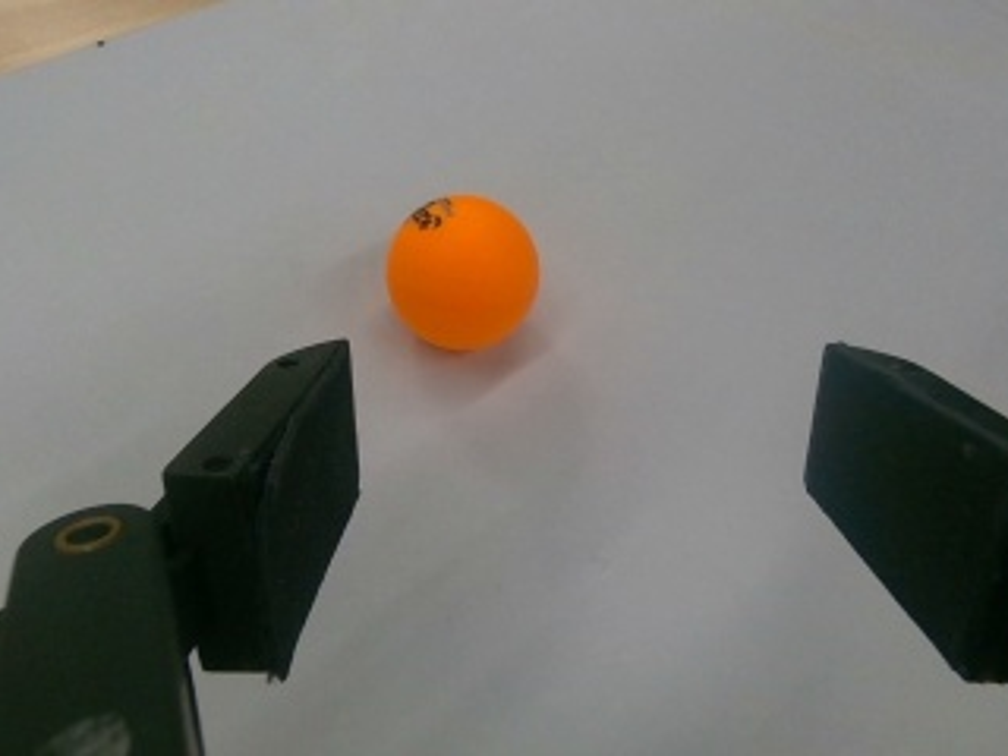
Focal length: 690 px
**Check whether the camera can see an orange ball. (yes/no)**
yes

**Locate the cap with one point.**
no cap in this image

